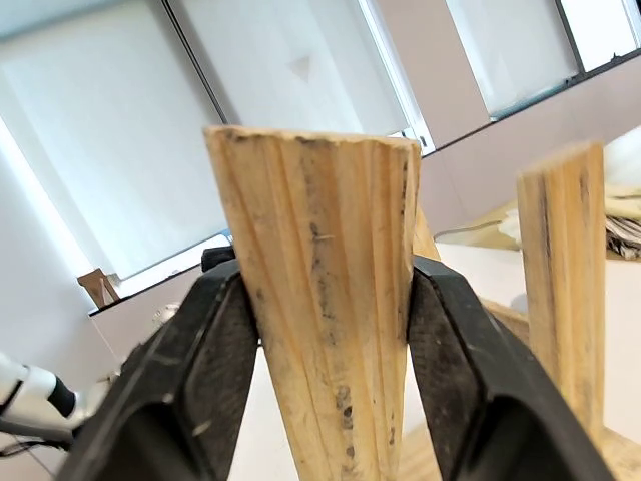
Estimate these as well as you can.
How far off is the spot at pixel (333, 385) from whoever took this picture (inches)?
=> about 3.2 inches
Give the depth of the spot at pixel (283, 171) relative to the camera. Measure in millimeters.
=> about 61 millimeters
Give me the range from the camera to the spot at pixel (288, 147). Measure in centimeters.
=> about 6.0 centimeters
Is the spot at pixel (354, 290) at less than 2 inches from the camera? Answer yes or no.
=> no
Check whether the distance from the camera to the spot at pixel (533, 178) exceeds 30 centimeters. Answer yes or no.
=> no
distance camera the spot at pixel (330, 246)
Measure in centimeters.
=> about 6.7 centimeters
